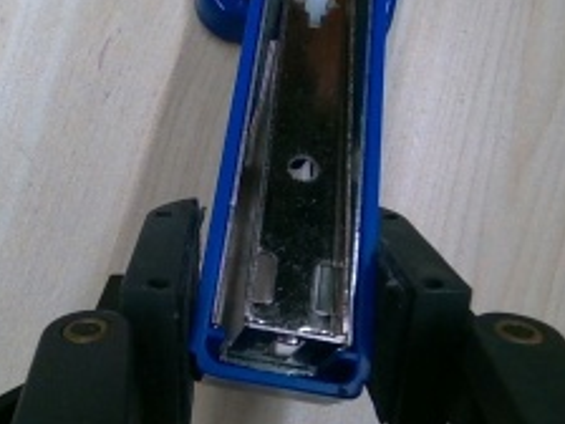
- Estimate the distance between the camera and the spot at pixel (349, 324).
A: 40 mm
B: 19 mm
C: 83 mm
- C
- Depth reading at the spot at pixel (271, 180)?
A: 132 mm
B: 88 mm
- B
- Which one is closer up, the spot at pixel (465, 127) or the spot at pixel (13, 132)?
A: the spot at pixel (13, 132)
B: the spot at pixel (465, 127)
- A
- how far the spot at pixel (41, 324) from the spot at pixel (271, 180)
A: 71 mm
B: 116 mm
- A
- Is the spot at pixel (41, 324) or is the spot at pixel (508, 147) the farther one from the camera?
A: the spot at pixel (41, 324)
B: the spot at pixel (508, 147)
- B
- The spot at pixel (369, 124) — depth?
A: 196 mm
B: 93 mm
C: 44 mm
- B
